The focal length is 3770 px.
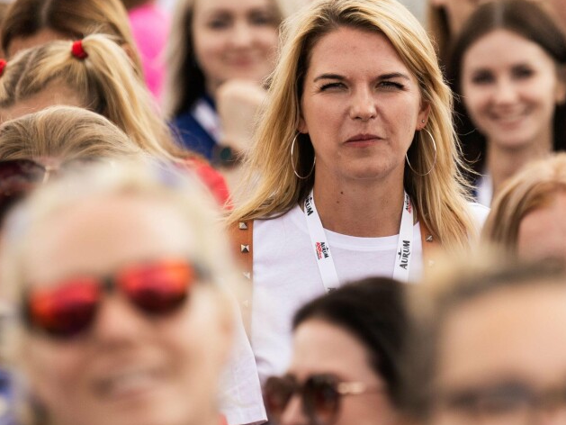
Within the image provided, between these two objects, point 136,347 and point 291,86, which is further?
point 291,86

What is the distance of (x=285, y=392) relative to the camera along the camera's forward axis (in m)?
7.46

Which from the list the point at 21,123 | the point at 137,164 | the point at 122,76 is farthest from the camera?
the point at 122,76

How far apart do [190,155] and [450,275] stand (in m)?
6.69

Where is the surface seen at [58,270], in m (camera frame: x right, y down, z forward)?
(-0.34, 0.09, 5.74)

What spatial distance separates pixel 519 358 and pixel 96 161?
4206 mm

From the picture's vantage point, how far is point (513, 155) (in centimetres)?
1409

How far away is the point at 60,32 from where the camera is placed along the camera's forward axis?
1353 cm

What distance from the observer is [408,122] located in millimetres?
11007

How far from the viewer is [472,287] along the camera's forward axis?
18.9ft

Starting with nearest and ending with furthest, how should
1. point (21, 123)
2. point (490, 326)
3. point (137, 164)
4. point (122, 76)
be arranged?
1. point (490, 326)
2. point (137, 164)
3. point (21, 123)
4. point (122, 76)

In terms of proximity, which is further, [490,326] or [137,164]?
[137,164]

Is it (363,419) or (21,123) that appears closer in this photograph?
(363,419)

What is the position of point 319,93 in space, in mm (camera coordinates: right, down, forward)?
(109, -351, 11090)

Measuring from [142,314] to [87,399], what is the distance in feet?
0.50

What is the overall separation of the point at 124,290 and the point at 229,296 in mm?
490

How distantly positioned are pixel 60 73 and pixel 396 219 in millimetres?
1263

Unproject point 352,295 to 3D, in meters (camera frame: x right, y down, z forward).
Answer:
(0.14, 0.17, 7.60)

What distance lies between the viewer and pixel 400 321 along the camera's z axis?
295 inches

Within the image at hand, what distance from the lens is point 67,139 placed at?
9847mm

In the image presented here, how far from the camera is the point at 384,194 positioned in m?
11.0

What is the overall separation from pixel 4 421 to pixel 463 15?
976cm

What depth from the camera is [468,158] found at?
576 inches
